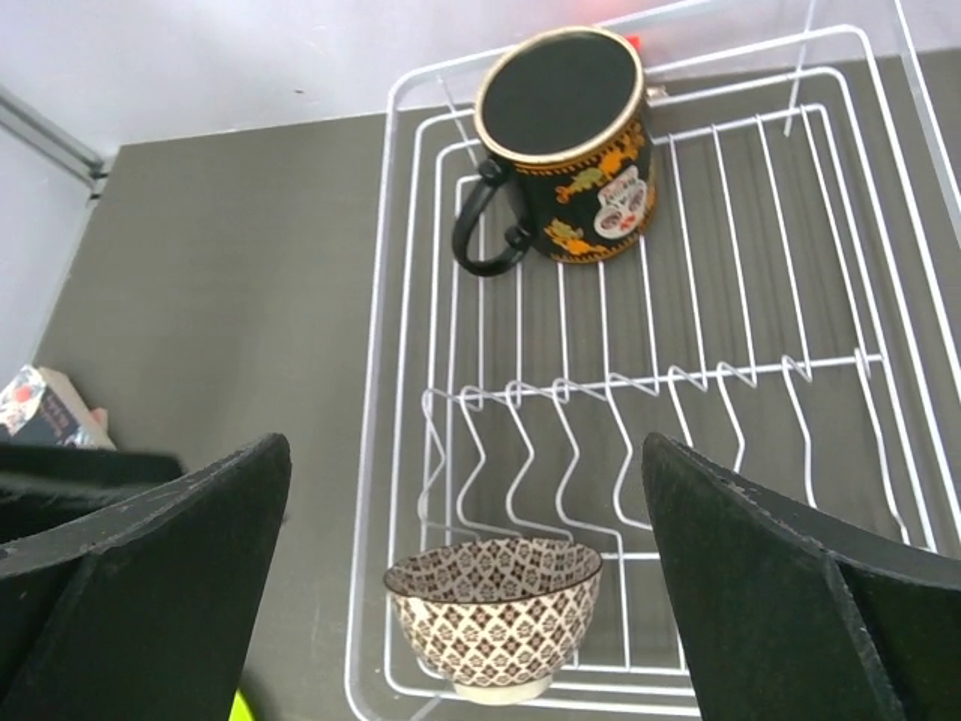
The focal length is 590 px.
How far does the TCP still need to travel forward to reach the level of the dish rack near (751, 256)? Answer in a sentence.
In the pointing direction, the distance still to close between the jaws and the dish rack near (751, 256) is 9.4 inches.
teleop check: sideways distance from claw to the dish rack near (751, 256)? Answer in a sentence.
The left/right displacement of the dish rack near (751, 256) relative to the tool tip is 7.6 inches to the right.
